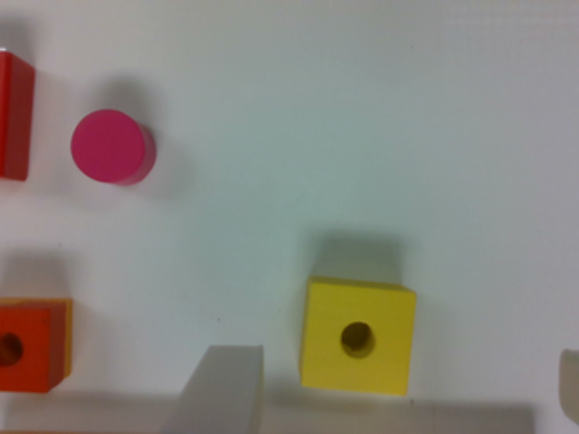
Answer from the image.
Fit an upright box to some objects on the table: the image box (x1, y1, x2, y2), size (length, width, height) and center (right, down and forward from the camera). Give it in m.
pink cylinder: [71, 110, 156, 184], [0.034, 0.032, 0.024], [-0.081, -0.031, 0.264] m
yellow cube block: [300, 277, 416, 396], [0.047, 0.047, 0.032], [0.030, 0.053, 0.258] m

